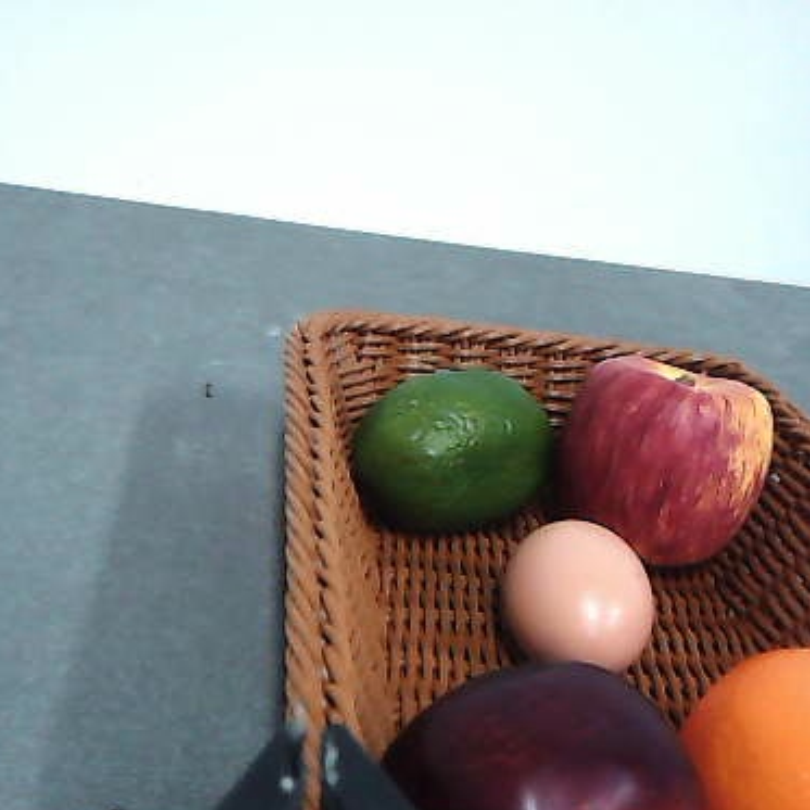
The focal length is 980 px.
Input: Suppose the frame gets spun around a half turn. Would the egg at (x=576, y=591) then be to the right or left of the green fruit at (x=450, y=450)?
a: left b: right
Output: a
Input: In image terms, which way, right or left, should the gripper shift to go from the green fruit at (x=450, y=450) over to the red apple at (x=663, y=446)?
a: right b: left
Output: a
